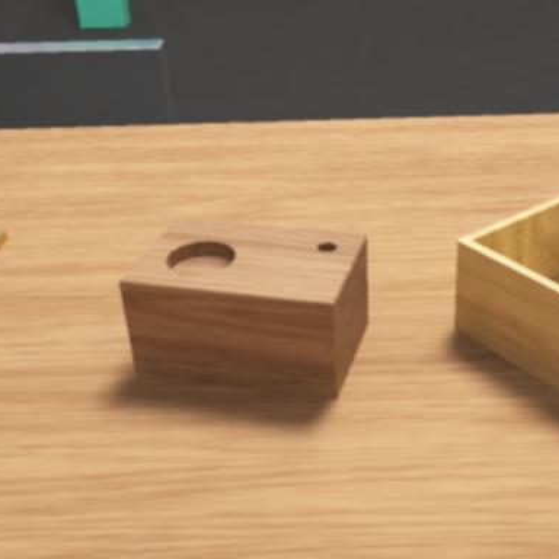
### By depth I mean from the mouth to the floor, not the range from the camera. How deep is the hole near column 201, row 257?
0.5 cm

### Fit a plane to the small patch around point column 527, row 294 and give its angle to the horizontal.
90 degrees

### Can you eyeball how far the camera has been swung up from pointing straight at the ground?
60 degrees

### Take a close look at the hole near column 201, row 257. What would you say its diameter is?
2.1 cm

